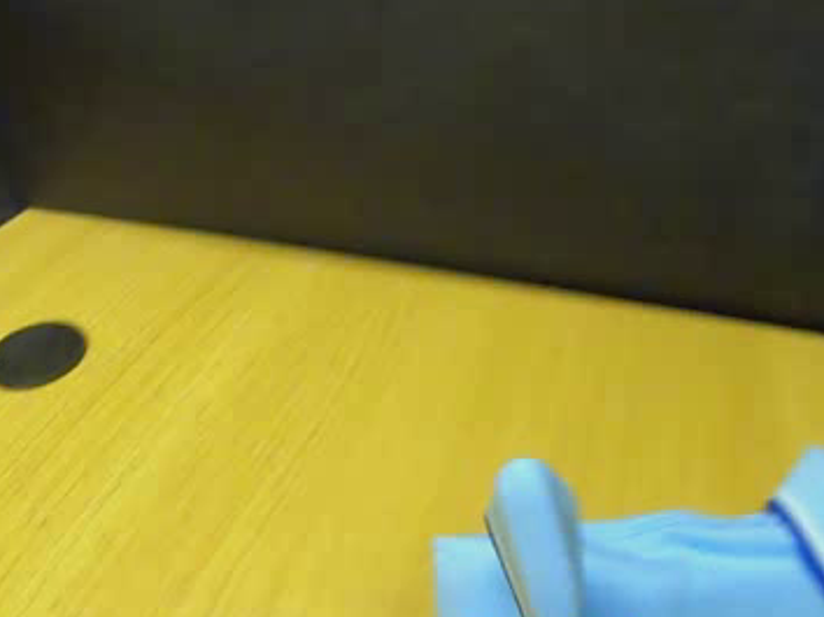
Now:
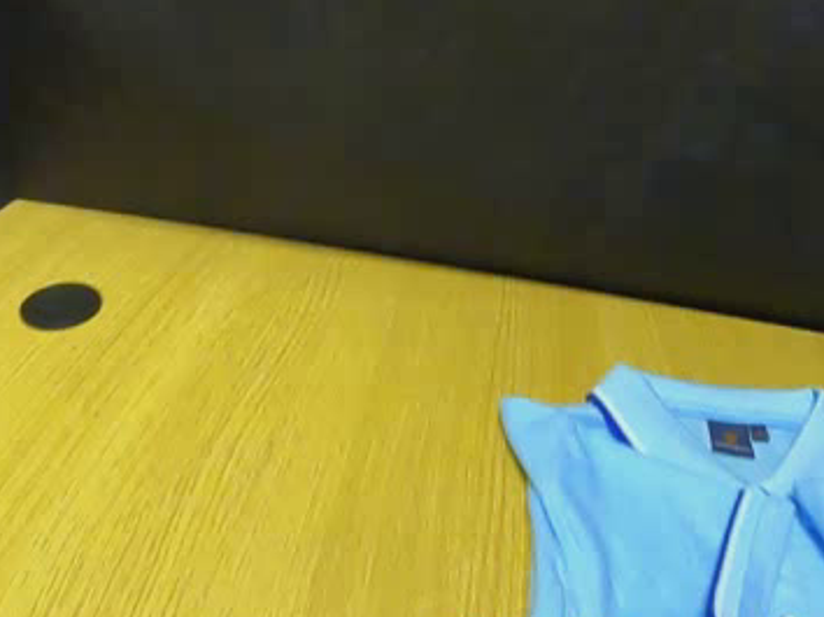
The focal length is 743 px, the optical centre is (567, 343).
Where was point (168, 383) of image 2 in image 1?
[159, 479]
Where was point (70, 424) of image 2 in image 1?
[24, 541]
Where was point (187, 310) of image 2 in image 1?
[204, 363]
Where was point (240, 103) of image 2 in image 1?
[271, 74]
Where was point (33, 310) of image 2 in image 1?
[14, 362]
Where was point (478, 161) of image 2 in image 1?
[611, 142]
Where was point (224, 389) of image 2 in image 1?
[233, 494]
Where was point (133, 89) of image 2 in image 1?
[135, 66]
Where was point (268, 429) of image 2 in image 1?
[288, 564]
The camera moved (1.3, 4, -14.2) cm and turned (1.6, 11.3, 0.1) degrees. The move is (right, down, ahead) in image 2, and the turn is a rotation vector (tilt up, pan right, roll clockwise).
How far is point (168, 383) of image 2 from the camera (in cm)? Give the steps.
In image 1: (159, 479)
Lens distortion: too large to triangulate
Estimated depth ~ 34.5 cm
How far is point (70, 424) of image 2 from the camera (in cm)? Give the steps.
In image 1: (24, 541)
Lens distortion: too large to triangulate
Estimated depth ~ 30.0 cm
